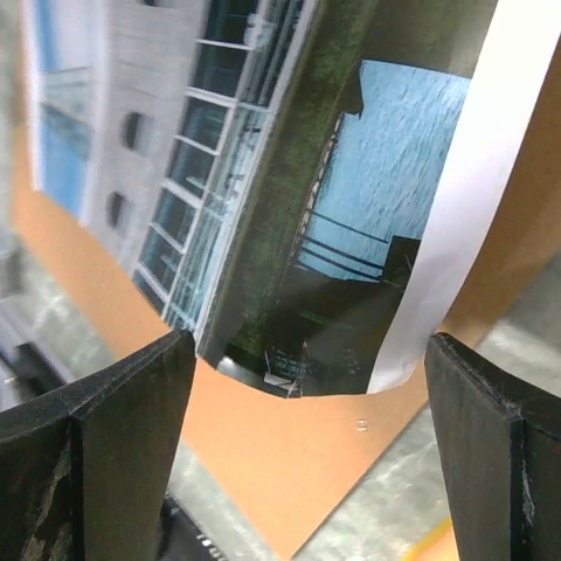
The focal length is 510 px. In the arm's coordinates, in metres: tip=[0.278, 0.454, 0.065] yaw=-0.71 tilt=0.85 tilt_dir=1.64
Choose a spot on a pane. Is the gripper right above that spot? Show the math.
Pane: at (222, 59)
Going straight down, the gripper lands at: (309, 341)
Offset right in the picture: about -0.049 m
Offset up in the picture: about 0.082 m
Picture right, in the arm's axes = (cos(yaw), sin(yaw)) = (cos(-0.71), sin(-0.71)) = (0.758, -0.652)
Picture up, in the arm's axes = (-sin(yaw), cos(yaw)) = (0.652, 0.758)
Move = offset right * picture right + offset up * picture up = -0.049 * (0.758, -0.652) + 0.082 * (0.652, 0.758) = (0.016, 0.094) m
New position = tip + move = (0.278, 0.454) + (0.016, 0.094) = (0.294, 0.548) m
Distance to move = sqrt(0.016^2 + 0.094^2) = 0.095 m
Lined up (within 0.02 m)? 0.095 >= 0.02, so no
